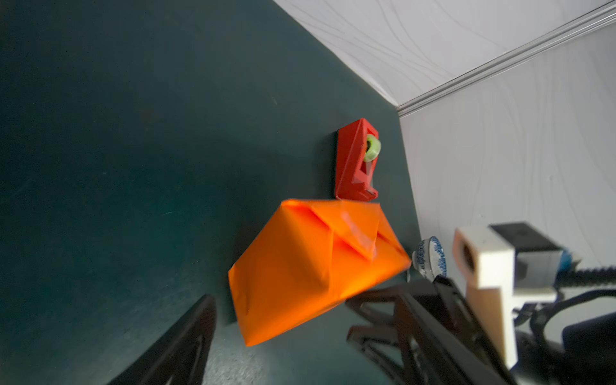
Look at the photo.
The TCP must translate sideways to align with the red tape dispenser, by 10.8 centimeters to the right.
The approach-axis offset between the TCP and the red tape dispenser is 32.7 centimeters.
